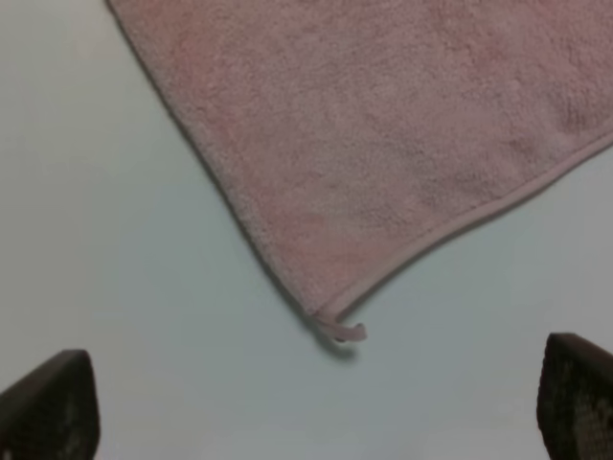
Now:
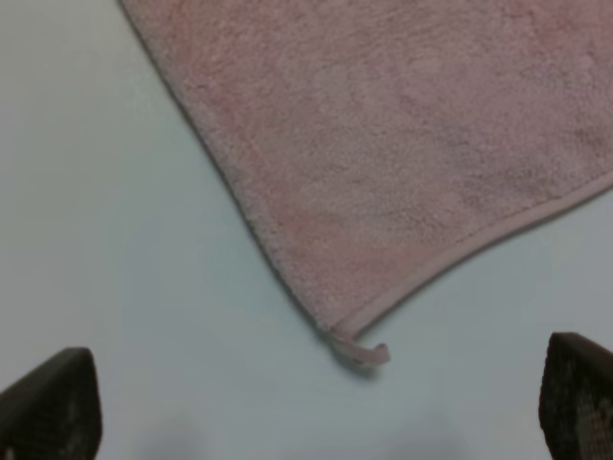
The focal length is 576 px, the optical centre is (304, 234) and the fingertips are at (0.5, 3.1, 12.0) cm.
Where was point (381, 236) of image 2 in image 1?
[355, 232]
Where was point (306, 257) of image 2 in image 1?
[293, 251]
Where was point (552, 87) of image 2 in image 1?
[488, 106]
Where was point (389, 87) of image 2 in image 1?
[356, 108]
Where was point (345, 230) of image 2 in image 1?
[324, 227]
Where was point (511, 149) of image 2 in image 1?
[458, 157]
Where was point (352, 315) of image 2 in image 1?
[334, 300]
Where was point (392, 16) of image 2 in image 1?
[355, 50]
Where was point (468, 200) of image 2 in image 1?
[426, 201]
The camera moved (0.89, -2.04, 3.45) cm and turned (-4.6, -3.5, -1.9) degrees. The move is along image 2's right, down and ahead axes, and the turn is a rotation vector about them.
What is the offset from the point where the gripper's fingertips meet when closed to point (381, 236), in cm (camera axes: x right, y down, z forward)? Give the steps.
Same point in image 1: (355, 232)
Lens distortion: small
Without the rotation = (355, 232) rotated by (4.6, 3.5, 1.9) degrees = (392, 188)
Shift in y = 188 - 236 = -48 px
Pixels from centre = 188 - 234 = -46 px
Depth = (focal length * move down - pixels from centre * move ahead) / shift = (576 * (-2.04) - (-46) * 3.45) / (-48) = (-1175.04 - (-158.7)) / (-48) = -1016.34 / (-48) = 21.2 cm
Right of the camera = (x - centre x) * depth / focal length = (381 - 304) * 21.2 / 576 = 2.8 cm
Down from the camera = (y - centre y) * depth / focal length = (236 - 234) * 21.2 / 576 = 0.1 cm
From the fingertips = (right, down, depth) - fingertips = (2.8, 0.1, 21.2) - (0.5, 3.1, 12.0) = (2.3, -3.0, 9.2) cm
Would closing now pinch that exact spot? no
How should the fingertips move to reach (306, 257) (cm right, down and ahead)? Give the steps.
Same point in image 1: (293, 251)
Lens distortion: small
Without the rotation = (293, 251) rotated by (4.6, 3.5, 1.9) degrees = (328, 205)
Shift in y = 205 - 257 = -52 px
Pixels from centre = 205 - 234 = -29 px
Depth = (focal length * move down - pixels from centre * move ahead) / shift = (576 * (-2.04) - (-29) * 3.45) / (-52) = (-1175.04 - (-100.05)) / (-52) = -1074.99 / (-52) = 20.7 cm
Right of the camera = (x - centre x) * depth / focal length = (306 - 304) * 20.7 / 576 = 0.1 cm
Down from the camera = (y - centre y) * depth / focal length = (257 - 234) * 20.7 / 576 = 0.8 cm
From the fingertips = (right, down, depth) - fingertips = (0.1, 0.8, 20.7) - (0.5, 3.1, 12.0) = (-0.4, -2.3, 8.7) cm
Would closing now pinch that exact spot? no
